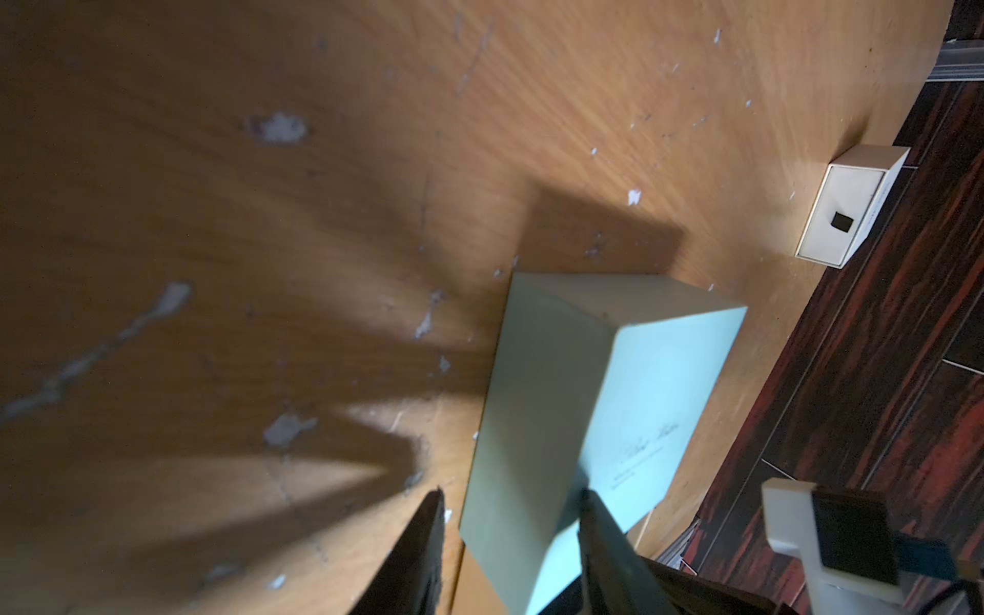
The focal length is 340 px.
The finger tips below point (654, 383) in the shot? Yes
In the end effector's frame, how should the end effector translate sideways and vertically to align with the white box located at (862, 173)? 294 mm right, 54 mm up
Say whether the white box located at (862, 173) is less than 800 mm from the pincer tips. Yes
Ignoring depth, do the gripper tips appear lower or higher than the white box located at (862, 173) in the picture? Lower
